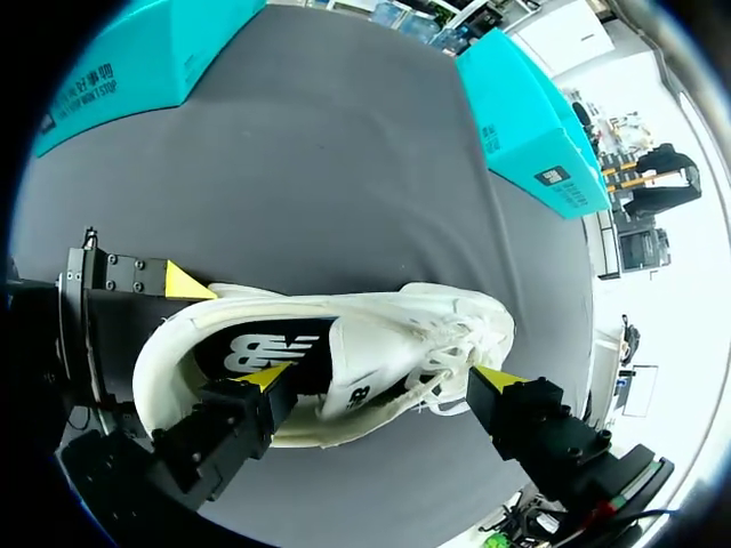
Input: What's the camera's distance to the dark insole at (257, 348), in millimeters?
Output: 125
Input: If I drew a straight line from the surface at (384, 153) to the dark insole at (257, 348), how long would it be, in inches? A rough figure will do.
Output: 8
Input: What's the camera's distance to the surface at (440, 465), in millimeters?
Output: 227
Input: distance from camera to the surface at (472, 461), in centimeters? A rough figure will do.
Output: 25
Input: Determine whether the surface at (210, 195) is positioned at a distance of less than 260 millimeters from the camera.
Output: yes
